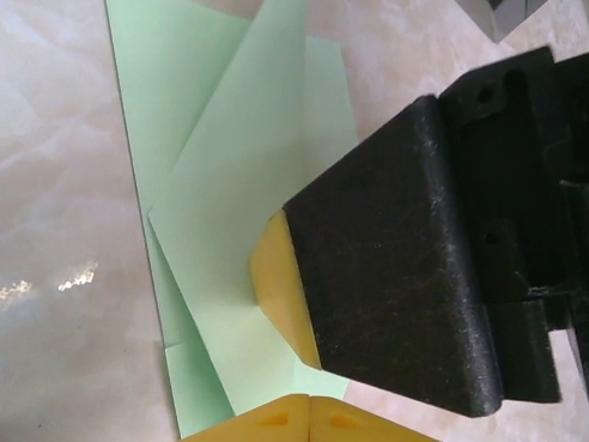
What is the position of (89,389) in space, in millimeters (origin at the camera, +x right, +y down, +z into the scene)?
(-48, 39, 108)

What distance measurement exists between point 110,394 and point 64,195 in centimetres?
4.9

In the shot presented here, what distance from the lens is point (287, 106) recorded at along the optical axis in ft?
0.55

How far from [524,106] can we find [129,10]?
0.353 ft

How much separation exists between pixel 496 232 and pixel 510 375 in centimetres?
2.4

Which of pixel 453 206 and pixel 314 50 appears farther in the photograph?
pixel 314 50

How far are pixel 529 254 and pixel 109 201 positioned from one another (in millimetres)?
96

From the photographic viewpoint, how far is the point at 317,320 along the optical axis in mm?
97

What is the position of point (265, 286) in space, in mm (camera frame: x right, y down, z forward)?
(-8, 18, 126)

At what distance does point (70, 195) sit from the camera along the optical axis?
11.3cm

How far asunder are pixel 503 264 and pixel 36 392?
0.324 feet

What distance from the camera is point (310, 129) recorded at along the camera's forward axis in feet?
0.56

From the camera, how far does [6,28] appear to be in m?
0.11

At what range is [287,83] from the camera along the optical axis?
0.551 ft

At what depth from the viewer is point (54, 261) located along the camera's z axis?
0.356 feet

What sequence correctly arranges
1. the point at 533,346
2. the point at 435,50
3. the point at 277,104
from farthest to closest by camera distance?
the point at 435,50
the point at 277,104
the point at 533,346

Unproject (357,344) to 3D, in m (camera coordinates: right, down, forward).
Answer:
(0.012, 0.024, 0.091)

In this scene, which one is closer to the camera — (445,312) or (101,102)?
(445,312)

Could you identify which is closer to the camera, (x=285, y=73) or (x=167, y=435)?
(x=167, y=435)

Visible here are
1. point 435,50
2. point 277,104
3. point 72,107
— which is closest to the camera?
point 72,107

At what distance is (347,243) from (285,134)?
0.08 meters

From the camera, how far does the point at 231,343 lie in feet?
0.45

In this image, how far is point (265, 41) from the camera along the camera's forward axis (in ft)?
0.54
